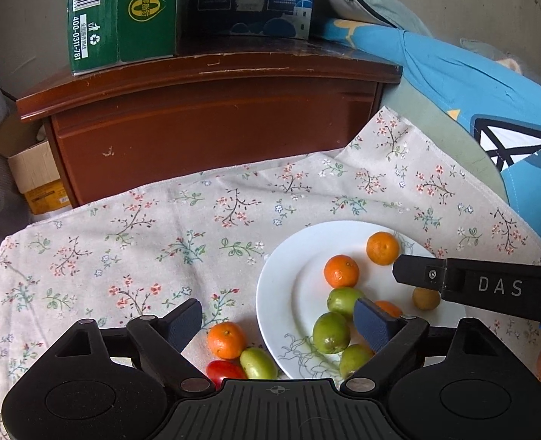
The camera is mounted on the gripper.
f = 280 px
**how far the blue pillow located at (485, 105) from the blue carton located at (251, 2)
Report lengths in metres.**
0.429 m

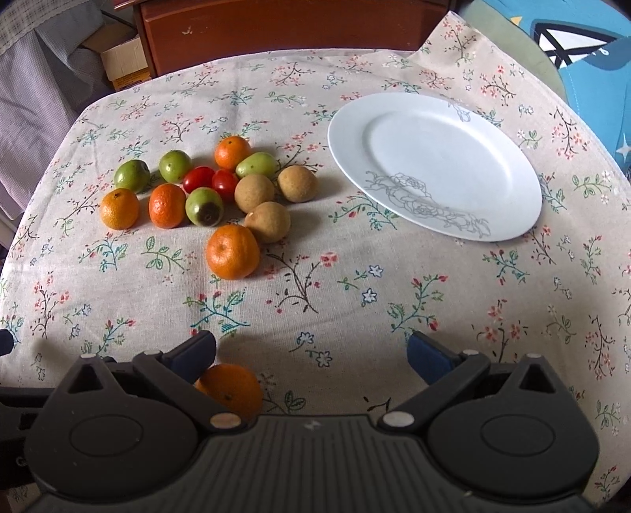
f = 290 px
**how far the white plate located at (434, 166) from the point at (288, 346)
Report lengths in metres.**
0.191 m

